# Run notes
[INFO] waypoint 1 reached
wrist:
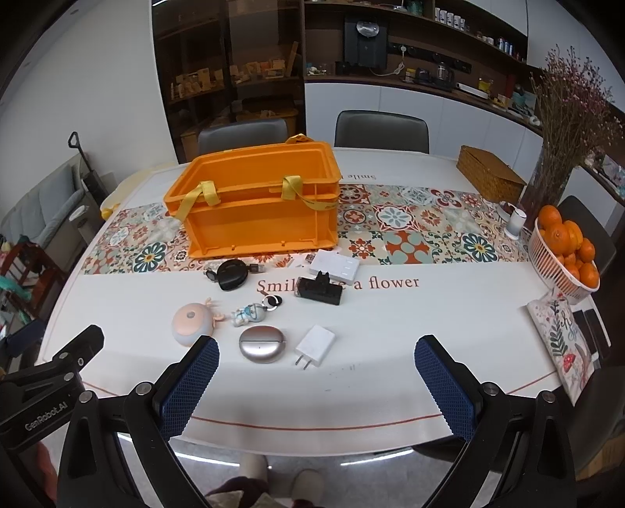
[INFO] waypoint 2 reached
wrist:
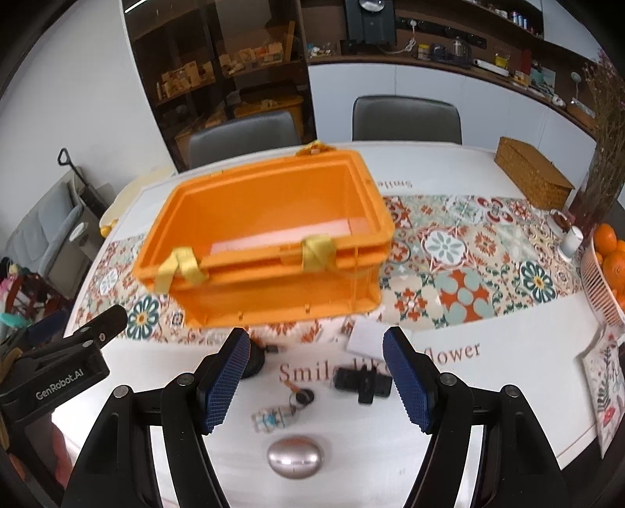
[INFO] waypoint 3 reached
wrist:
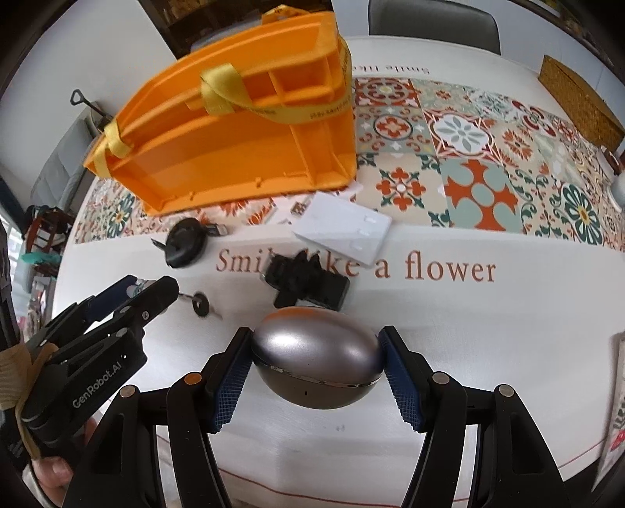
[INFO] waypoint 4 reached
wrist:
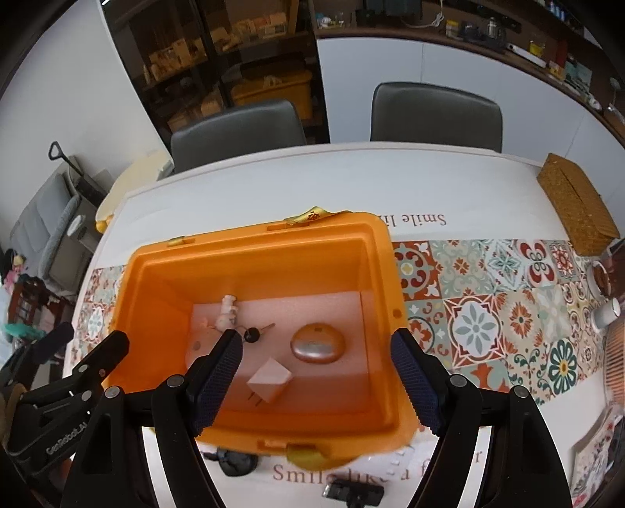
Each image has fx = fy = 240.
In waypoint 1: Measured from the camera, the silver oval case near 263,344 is 29.5 cm away.
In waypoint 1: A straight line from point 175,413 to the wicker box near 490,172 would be 81.7 cm long.
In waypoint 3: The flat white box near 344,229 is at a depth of 20.2 cm.
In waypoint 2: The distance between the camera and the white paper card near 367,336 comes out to 28.6 cm.
